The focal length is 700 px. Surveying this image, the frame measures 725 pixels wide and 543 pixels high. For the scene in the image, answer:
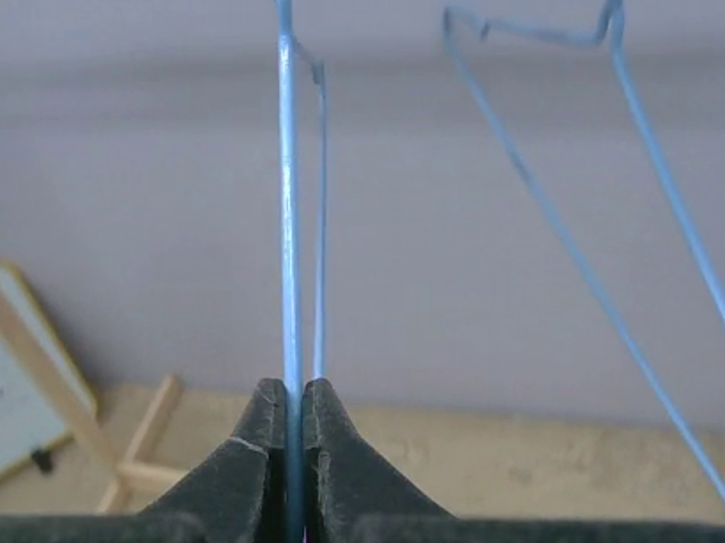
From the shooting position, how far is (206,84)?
1.776ft

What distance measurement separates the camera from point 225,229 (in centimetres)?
64.1

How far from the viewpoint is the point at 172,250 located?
0.673 metres

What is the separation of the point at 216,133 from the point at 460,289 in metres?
0.253

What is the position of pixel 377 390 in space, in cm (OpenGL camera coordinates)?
(1.6, -13.0, -75.7)

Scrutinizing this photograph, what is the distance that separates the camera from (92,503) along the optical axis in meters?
0.715

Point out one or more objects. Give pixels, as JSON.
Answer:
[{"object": "bare blue wire hanger", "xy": [287, 152]}]

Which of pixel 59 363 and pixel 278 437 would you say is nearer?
pixel 278 437

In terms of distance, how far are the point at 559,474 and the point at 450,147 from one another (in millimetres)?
346

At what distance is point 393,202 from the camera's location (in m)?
0.585

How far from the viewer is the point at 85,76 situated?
1.827 feet

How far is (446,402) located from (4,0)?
0.553 metres

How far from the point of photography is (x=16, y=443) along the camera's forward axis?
0.741m

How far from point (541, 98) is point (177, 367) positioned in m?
0.511

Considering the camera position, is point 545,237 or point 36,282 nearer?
point 545,237

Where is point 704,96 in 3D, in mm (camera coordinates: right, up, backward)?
(223, 113, -480)

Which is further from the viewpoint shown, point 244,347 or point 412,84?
point 244,347

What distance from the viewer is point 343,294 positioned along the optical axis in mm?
668
